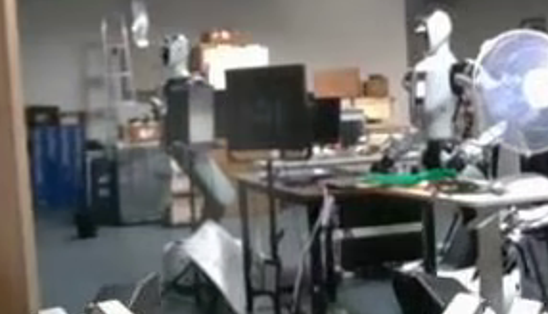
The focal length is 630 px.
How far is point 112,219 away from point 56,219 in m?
0.887

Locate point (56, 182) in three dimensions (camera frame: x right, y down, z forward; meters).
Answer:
(-2.500, 0.294, 7.166)

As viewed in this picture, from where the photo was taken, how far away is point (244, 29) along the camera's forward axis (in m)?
7.228

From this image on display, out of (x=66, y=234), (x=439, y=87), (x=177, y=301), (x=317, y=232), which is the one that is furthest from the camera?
(x=66, y=234)

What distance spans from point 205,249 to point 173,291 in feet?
1.827

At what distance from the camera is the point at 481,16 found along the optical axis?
7.259 metres

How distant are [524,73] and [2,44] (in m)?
1.390

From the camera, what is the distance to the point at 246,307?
3288 millimetres

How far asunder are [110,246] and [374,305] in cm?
265.0

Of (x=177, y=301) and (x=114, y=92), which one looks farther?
(x=114, y=92)

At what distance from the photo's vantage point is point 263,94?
92.45 inches

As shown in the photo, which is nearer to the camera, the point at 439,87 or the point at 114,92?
the point at 439,87

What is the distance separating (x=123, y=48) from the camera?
7.252 meters

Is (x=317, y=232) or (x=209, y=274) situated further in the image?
(x=209, y=274)

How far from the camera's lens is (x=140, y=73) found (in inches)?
284.84

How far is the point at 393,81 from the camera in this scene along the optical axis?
7.408m

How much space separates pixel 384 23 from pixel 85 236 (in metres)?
4.131

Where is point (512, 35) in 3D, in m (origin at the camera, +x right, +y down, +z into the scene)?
(0.682, -0.349, 1.825)

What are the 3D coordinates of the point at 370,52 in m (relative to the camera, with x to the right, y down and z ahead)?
(1.121, -1.221, 7.410)

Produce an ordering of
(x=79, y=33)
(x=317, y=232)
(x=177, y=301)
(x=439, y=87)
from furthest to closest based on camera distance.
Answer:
(x=79, y=33) → (x=177, y=301) → (x=439, y=87) → (x=317, y=232)

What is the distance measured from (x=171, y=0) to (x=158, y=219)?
2.567 m

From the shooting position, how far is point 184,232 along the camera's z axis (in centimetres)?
563.2

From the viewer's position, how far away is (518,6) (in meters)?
7.290
